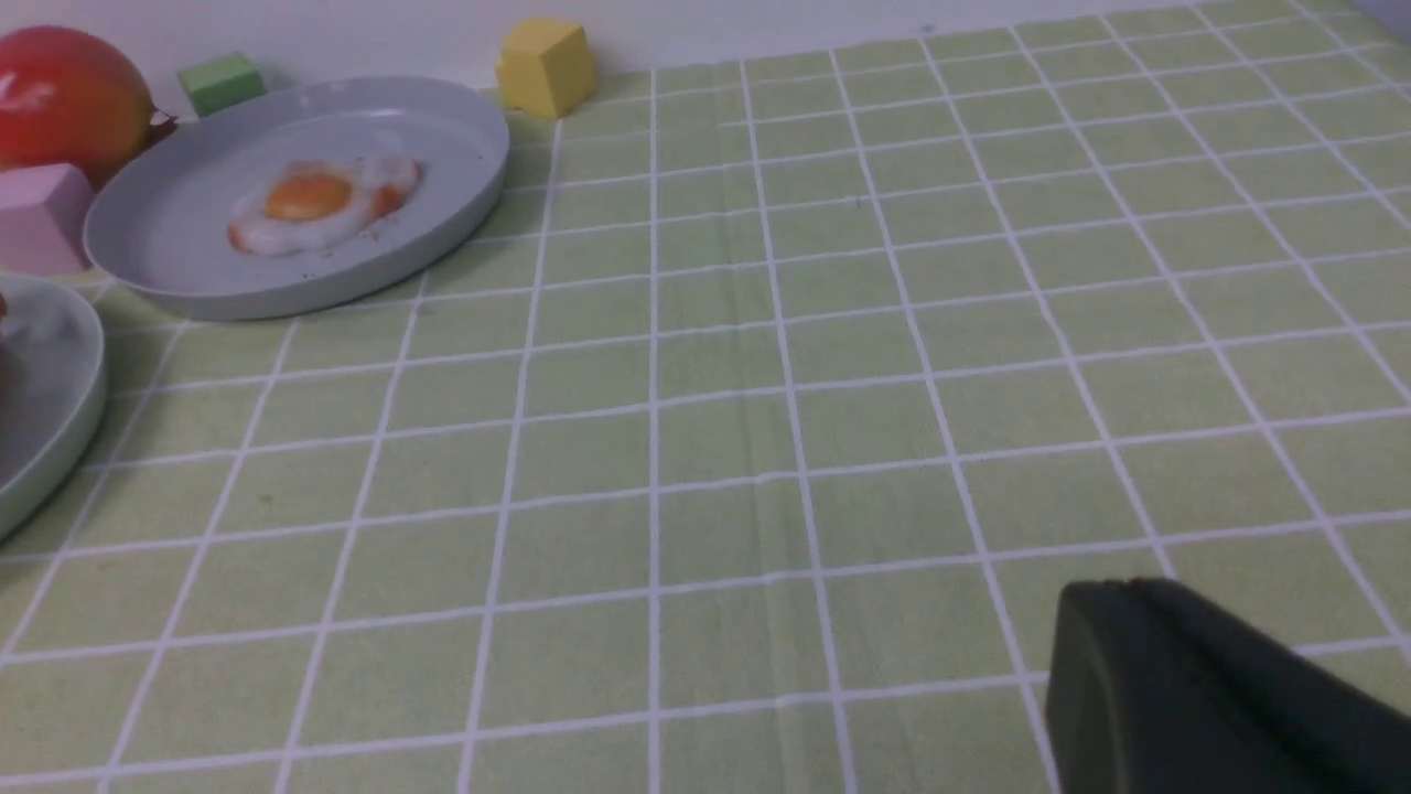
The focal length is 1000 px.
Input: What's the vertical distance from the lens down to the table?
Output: 233 mm
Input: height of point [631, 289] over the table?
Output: 0 mm
